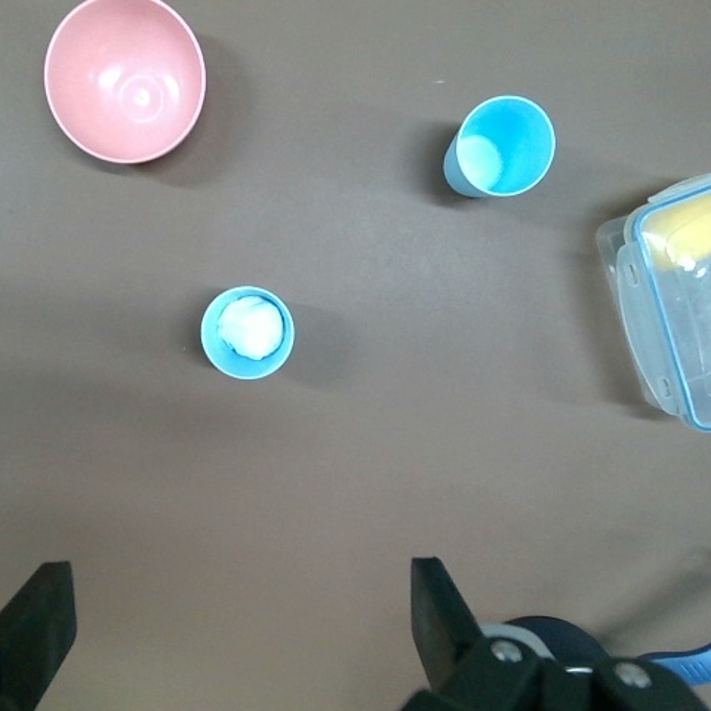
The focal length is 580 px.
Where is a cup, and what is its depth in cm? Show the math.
Position in the image: (501, 154)
Opposite edges: (499, 97), (499, 196)
Size in pixels = 196 - 97 = 99 px
Actual size ≈ 8.2 cm
Distance from the camera = focal length × actual size / size in pixels = 580 × 8.2 / 99 = 48.0 cm
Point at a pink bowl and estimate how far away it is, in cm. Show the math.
Position in the image: (125, 70)
Opposite edges: (45, 81), (205, 81)
Size in pixels = 205 - 45 = 160 px
Actual size ≈ 13.5 cm
Distance from the camera = focal length × actual size / size in pixels = 580 × 13.5 / 160 = 48.9 cm
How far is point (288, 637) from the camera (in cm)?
60.4
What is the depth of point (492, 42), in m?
0.512
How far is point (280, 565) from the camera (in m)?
0.591
